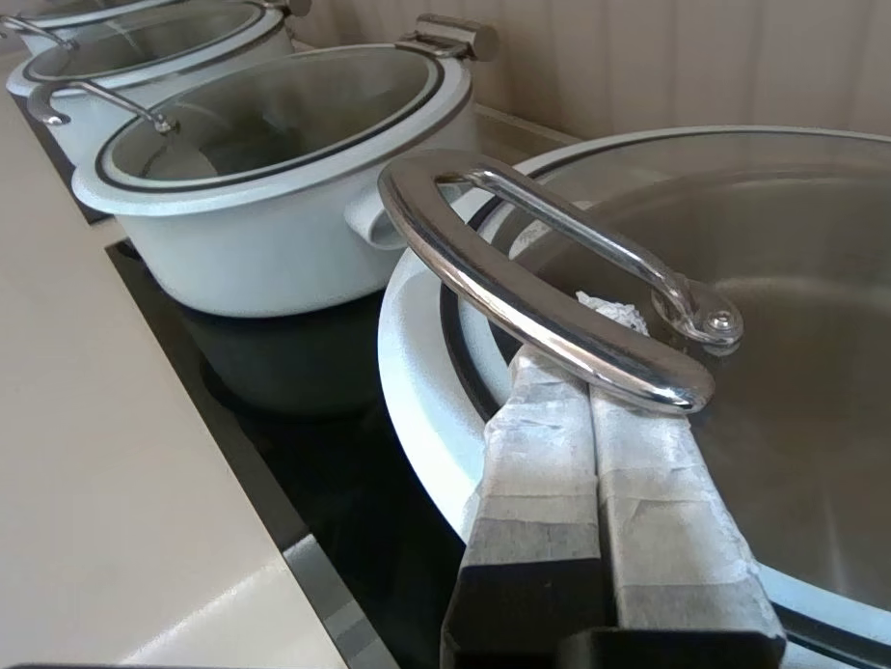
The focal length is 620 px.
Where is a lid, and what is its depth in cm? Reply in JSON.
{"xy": [275, 117], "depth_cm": 61.0}
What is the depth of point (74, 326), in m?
0.54
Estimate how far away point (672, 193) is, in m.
0.32
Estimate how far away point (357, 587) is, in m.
0.32
